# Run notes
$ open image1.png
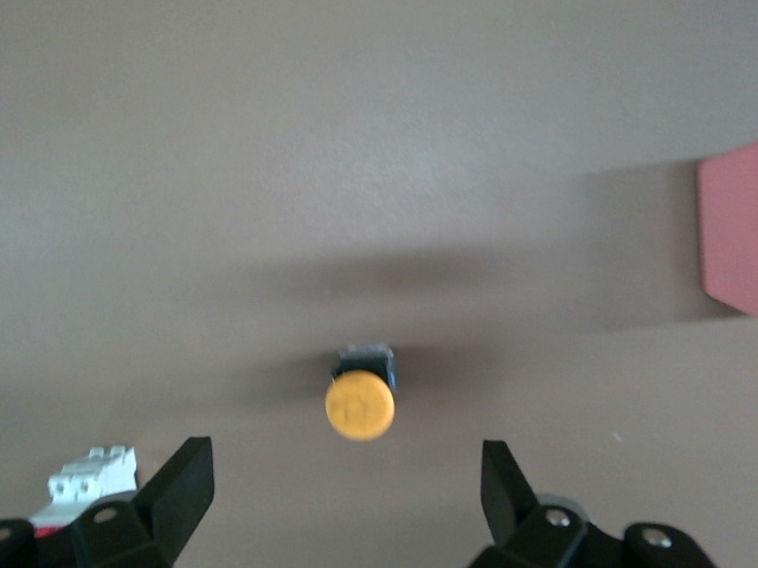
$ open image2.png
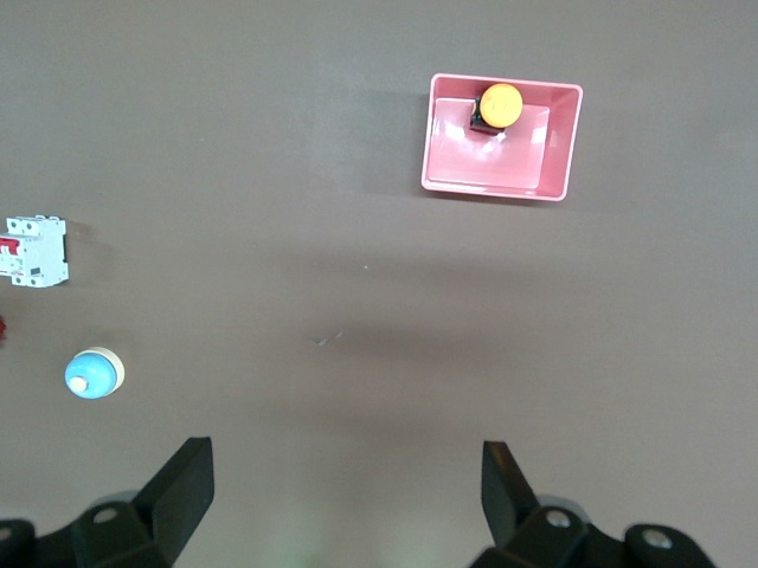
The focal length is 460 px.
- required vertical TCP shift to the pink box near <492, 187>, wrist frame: Up by 12.9 cm
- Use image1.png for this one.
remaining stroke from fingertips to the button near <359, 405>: 9.5 cm
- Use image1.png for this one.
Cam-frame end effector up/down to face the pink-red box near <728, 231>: Up
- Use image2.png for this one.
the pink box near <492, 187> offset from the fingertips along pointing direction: 37.5 cm
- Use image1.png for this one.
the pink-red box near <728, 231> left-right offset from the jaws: Right by 22.8 cm
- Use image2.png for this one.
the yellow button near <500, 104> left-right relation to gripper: Right
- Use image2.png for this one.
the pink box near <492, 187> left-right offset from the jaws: Right by 14.0 cm
